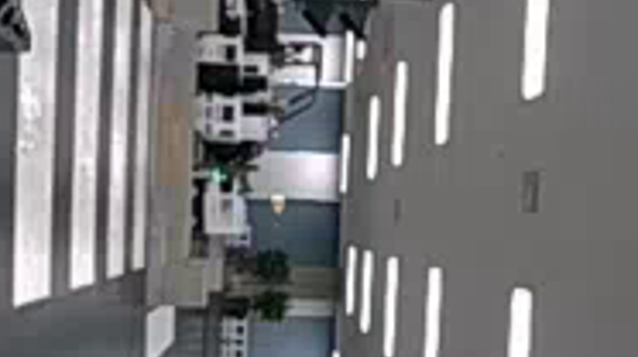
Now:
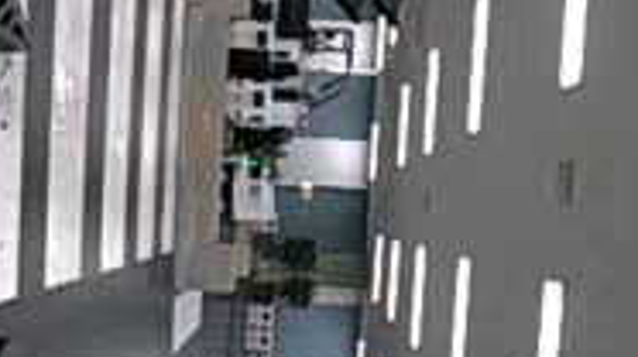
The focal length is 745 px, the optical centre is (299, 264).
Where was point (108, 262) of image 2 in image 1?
[78, 279]
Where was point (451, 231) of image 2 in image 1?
[421, 241]
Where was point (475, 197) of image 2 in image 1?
[444, 207]
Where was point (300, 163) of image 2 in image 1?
[271, 176]
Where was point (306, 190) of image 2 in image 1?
[278, 203]
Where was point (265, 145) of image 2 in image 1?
[236, 159]
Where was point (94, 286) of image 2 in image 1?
[65, 303]
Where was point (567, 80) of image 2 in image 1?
[530, 91]
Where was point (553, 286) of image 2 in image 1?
[522, 294]
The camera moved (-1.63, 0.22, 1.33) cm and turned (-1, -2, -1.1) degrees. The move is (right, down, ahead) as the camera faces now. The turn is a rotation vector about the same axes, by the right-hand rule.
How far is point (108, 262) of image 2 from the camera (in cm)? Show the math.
Same point in image 1: (78, 279)
Lens distortion: small
Without the rotation = (78, 279) rotated by (1, 2, 1.1) degrees = (106, 262)
Parallax in x = 106 - 108 = -2 px, too small to triangulate
Depth by eye ≈ 438.1 cm
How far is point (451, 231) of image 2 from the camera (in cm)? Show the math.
Same point in image 1: (421, 241)
Lens distortion: small
Without the rotation = (421, 241) rotated by (1, 2, 1.1) degrees = (449, 230)
Parallax in x = 449 - 451 = -2 px, too small to triangulate
Depth by eye ≈ 736.9 cm
